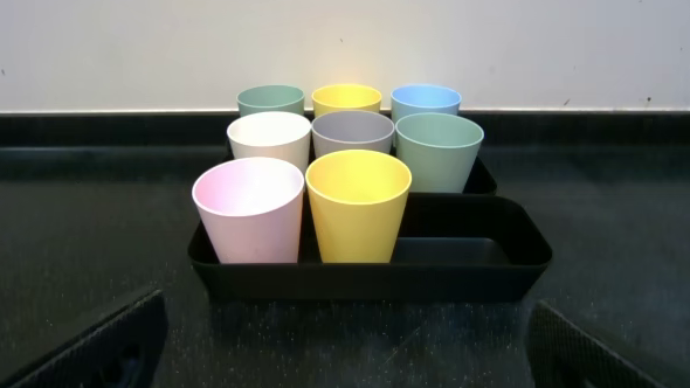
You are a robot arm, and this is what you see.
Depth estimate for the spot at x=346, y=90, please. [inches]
About 17.2 in.
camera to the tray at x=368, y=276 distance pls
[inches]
Its depth is about 10.4 in.
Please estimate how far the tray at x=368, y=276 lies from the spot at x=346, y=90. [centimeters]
Just about 24.6 cm.
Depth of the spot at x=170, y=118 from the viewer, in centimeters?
It's about 47.2 cm away.
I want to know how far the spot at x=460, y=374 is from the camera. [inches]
Maybe 9.3 in.
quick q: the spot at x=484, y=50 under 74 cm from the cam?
Yes
